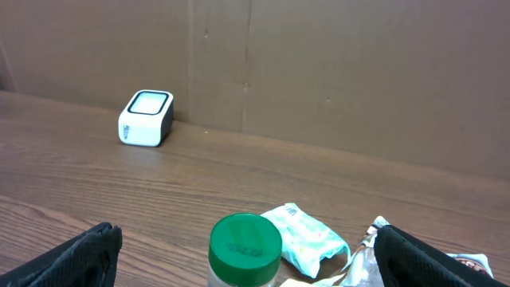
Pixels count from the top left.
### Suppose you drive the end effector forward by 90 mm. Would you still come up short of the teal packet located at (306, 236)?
Yes.

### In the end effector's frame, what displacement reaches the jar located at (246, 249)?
Left by 6 mm / down by 101 mm / forward by 89 mm.

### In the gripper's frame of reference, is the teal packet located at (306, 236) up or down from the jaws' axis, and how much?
Down by 168 mm.

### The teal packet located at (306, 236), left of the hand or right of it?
Right.

